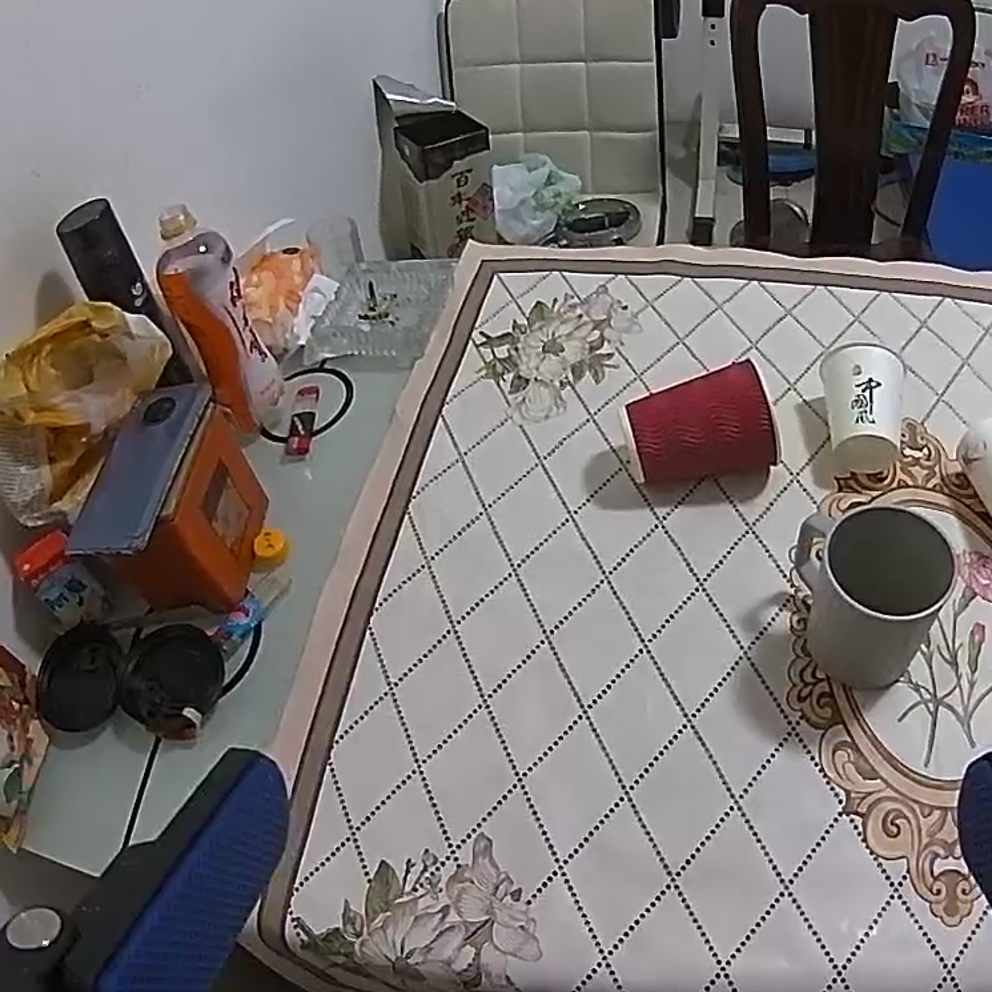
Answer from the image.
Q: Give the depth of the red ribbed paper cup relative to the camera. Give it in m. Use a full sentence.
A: Looking through the camera, the red ribbed paper cup is about 0.587 m away.
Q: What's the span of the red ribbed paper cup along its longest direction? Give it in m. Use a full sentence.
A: The longest visible dimension of the red ribbed paper cup is 0.104 m.
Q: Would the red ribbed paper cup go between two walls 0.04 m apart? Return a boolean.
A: False
